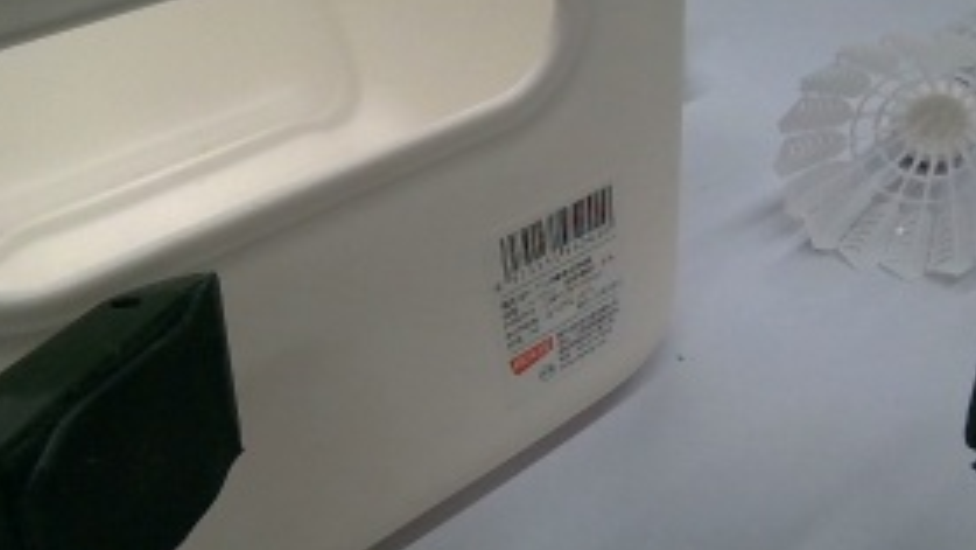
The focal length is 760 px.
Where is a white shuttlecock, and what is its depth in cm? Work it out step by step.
Location: (918, 148)
Edges: (908, 39), (924, 269)
Apparent size = √((924 − 908)² + (269 − 39)²) = 231 px
Real size ≈ 6.0 cm
Distance = focal length × real size / apparent size = 760 × 6.0 / 231 = 19.7 cm
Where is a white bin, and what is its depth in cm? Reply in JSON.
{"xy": [309, 85], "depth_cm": 32.3}
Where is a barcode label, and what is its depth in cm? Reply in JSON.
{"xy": [547, 239], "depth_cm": 13.5}
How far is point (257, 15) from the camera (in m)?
0.31
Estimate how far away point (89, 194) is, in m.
0.29
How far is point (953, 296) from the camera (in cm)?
19.5
